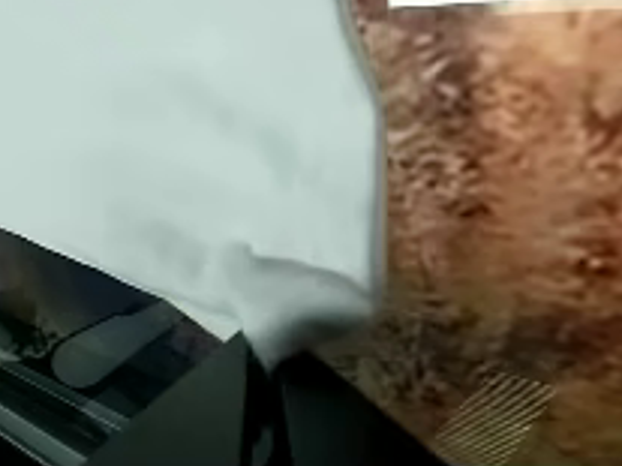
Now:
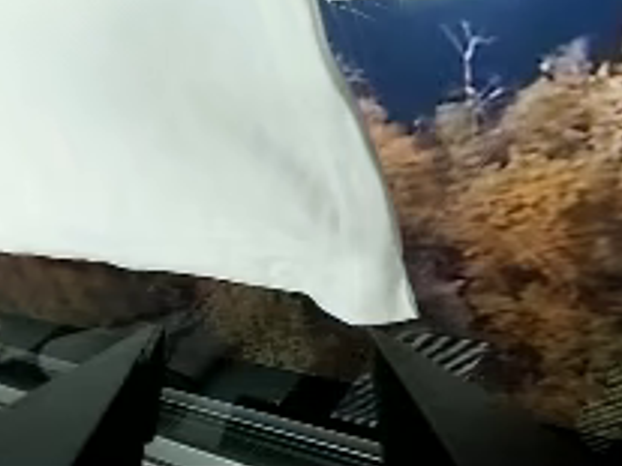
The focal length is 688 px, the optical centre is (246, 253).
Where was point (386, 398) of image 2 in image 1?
on the gripper
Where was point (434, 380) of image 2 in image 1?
on the gripper
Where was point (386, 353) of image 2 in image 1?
on the gripper
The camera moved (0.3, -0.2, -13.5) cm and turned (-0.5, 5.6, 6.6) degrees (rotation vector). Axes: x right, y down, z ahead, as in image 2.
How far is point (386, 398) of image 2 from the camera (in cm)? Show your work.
Match in image 1: it moves with the camera, so can't triangulate
Depth ≈ 14.9 cm
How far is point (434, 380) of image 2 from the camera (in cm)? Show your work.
Match in image 1: it moves with the camera, so can't triangulate
Depth ≈ 13.3 cm
